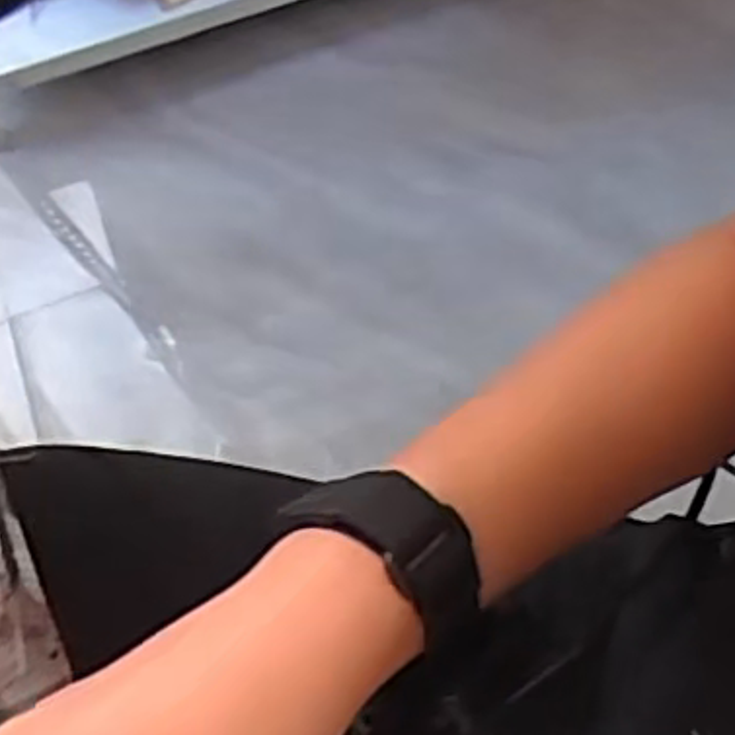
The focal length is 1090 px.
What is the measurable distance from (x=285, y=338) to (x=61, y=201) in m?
0.42

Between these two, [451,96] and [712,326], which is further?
[451,96]

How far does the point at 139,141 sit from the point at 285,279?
0.27 metres

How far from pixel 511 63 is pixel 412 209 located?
250 millimetres

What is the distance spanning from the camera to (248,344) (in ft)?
4.25

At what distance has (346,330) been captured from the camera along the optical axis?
4.306ft

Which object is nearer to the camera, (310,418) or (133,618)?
(133,618)

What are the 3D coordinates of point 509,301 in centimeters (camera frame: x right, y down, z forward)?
(17.6, -8.2, 134.3)

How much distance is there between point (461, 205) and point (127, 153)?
1.376 ft

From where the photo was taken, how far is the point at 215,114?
1.35 metres

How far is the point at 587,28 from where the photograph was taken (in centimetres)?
140.5

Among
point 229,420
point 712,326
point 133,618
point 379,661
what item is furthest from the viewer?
point 229,420

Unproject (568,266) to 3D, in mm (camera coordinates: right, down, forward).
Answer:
(251, -126, 1348)

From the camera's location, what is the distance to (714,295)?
373 mm

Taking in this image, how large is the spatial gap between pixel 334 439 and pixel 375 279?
194mm

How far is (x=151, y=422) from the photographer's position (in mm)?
1284

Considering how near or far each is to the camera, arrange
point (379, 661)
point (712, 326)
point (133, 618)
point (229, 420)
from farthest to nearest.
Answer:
point (229, 420)
point (133, 618)
point (712, 326)
point (379, 661)

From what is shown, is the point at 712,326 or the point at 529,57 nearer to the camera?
the point at 712,326

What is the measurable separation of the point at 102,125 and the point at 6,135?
0.11 meters

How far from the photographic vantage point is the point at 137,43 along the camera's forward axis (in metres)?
1.31

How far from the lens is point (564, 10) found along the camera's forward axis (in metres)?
1.41

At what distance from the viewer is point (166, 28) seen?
1315 millimetres

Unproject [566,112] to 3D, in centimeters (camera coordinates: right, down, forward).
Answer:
(26.0, -33.4, 138.9)
